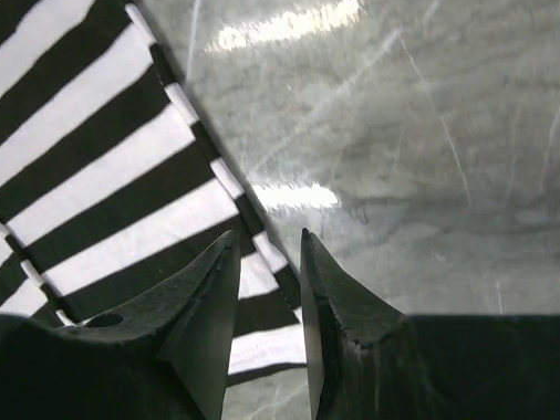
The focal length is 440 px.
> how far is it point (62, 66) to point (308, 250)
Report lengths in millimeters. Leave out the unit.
167
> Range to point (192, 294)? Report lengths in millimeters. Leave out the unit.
91
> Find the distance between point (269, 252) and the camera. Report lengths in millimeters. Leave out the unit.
201
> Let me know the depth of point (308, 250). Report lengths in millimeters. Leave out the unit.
123
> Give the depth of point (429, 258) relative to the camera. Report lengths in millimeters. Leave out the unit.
174
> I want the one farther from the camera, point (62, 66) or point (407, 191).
point (62, 66)
